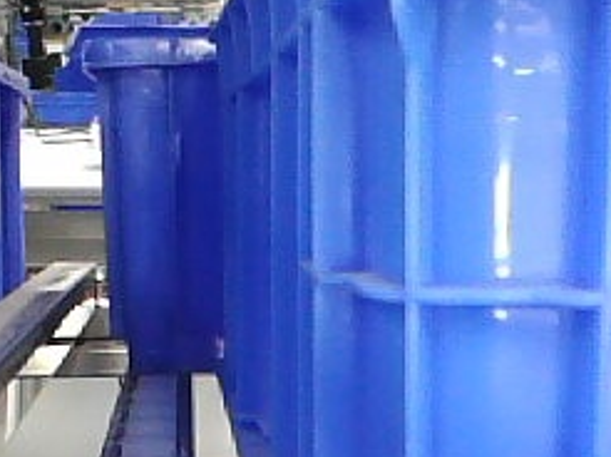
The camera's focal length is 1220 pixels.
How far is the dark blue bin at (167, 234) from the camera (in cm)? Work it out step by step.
Actual span: about 17.1 cm
Edge pixels: (148, 31), (181, 372)
Span in pixels = sqrt((181 - 148)^2 + (372 - 31)^2) = 343 px
Distance = focal length * actual span / span in pixels = 1220 * 17.1 / 343 = 60.8 cm
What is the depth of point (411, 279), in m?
0.201
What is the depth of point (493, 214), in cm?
19.8
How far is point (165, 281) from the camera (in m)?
0.624
